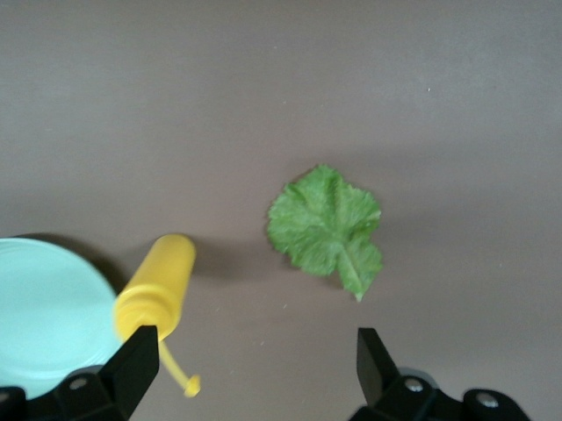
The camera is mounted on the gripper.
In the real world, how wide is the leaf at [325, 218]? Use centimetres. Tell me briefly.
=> Maybe 14 cm.
